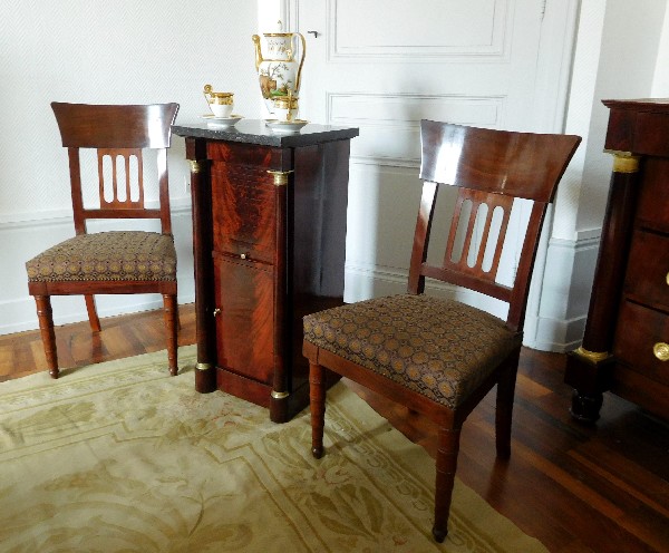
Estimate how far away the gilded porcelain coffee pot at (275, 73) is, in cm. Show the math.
Opposite edges: (263, 33), (274, 114)
Actual span ≈ 26.0 cm
Apparent span = sqrt((274 - 263)^2 + (114 - 33)^2) = 82 px
Focal length ≈ 600 px
Depth = focal length * actual span / apparent span = 600 * 26.0 / 82 = 190.2 cm
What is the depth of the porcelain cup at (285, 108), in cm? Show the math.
Opposite edges: (285, 95), (285, 122)
Actual span ≈ 8.3 cm
Apparent span = 122 - 95 = 27 px
Depth = focal length * actual span / apparent span = 600 * 8.3 / 27 = 184.4 cm
